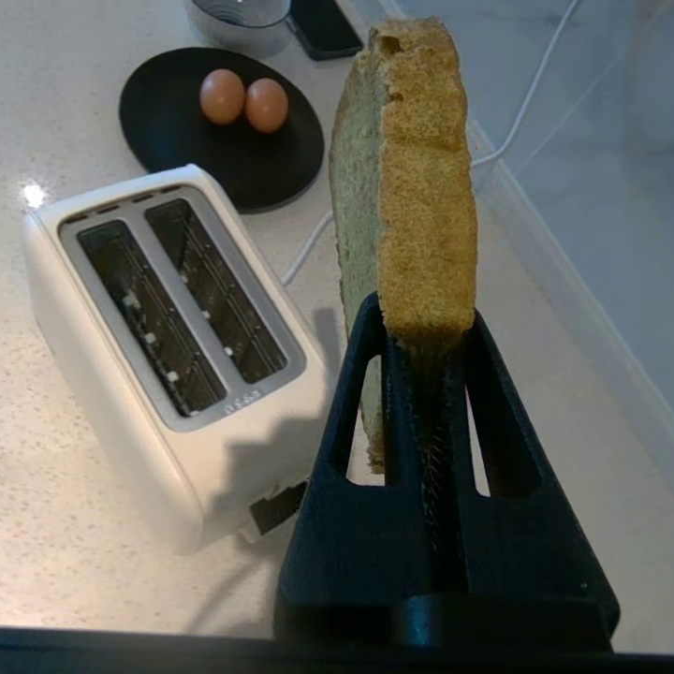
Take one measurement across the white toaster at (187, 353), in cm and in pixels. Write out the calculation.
Real span ≈ 22.8 cm
Edges: (98, 189), (280, 523)
Span in the image = sqrt((280 - 98)^2 + (523 - 189)^2) = 380 px
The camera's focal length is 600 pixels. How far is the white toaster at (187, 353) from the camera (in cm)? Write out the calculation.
Distance = focal length * real span / span in the image = 600 * 22.8 / 380 = 36.0 cm
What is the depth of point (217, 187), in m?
0.397
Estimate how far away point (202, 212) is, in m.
0.387
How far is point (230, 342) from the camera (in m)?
0.366
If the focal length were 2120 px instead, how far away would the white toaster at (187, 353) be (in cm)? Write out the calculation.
Distance = focal length * real span / span in the image = 2120 * 22.8 / 380 = 127.2 cm
